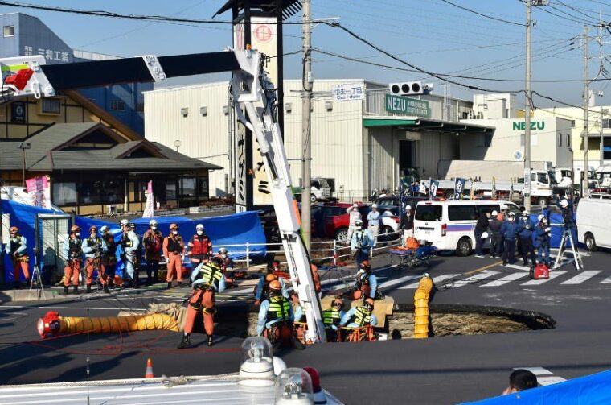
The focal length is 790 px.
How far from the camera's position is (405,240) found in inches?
1106

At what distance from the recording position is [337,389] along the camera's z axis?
10.9 m

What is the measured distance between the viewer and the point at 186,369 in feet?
39.2

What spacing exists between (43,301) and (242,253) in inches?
286

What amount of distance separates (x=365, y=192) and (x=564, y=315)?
38426 millimetres

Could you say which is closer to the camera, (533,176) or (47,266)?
(47,266)

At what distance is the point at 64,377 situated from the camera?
37.4 feet

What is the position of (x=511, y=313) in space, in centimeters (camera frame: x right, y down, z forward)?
(478, 257, 1827)

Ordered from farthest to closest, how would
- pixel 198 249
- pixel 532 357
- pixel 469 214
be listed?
pixel 469 214, pixel 198 249, pixel 532 357

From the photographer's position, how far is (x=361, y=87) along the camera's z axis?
20.1m

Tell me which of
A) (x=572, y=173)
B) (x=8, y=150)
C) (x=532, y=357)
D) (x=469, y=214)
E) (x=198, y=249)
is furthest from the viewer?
(x=572, y=173)

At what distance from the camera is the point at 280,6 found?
2303 cm

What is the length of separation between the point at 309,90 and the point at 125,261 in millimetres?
6786

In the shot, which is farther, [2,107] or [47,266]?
[2,107]

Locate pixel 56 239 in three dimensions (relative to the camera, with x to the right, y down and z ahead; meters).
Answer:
(-6.75, 1.00, 21.39)

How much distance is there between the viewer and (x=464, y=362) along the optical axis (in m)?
12.4

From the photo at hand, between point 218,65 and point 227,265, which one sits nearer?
point 218,65

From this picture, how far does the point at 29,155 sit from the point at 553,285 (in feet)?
80.8

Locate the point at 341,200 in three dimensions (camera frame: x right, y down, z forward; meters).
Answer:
(2.52, -0.17, 55.56)

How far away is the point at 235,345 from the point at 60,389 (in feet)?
21.9

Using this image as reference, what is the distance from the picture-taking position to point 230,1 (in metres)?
36.2

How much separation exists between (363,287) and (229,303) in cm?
332

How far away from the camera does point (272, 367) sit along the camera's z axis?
7160 millimetres
